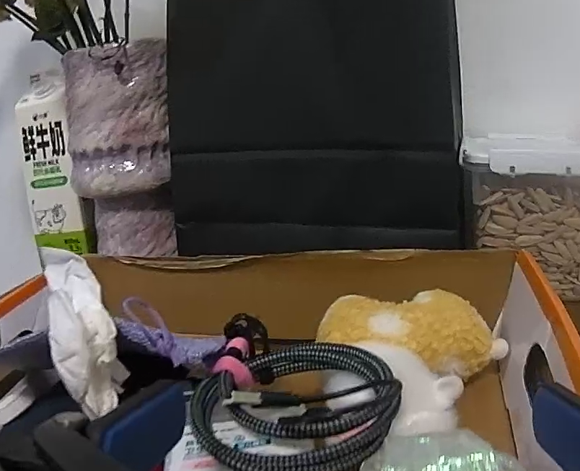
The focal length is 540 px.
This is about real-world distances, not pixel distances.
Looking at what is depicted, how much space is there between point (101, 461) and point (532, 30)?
1.661 feet

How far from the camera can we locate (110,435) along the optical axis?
0.098 m

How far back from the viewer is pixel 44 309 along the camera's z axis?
0.351 m

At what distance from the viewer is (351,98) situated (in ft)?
1.368

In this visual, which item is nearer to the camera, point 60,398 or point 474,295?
point 60,398

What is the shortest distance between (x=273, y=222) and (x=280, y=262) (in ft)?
0.360

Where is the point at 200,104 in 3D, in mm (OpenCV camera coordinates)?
(-81, -117, 469)

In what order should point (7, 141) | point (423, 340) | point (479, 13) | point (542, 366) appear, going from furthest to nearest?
point (7, 141) > point (479, 13) > point (423, 340) > point (542, 366)

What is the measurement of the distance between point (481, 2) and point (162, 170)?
0.348 meters

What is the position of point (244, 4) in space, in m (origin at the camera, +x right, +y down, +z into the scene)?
(-0.043, -0.198, 0.433)

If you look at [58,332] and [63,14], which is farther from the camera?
[63,14]

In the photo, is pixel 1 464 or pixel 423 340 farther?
pixel 423 340

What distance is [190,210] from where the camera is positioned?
49.6 centimetres

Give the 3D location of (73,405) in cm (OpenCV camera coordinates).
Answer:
(-12.6, 9.4, 27.7)

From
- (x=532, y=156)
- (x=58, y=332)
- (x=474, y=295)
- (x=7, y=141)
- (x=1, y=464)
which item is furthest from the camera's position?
(x=7, y=141)

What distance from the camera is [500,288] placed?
332 mm

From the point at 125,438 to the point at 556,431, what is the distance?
9.8 cm

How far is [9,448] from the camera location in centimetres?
8.1

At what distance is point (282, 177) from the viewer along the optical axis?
45.7 cm

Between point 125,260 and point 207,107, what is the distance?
15.8cm

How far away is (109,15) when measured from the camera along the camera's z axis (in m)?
0.462

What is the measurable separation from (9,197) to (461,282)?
2.310ft

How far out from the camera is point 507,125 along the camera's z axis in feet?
1.580
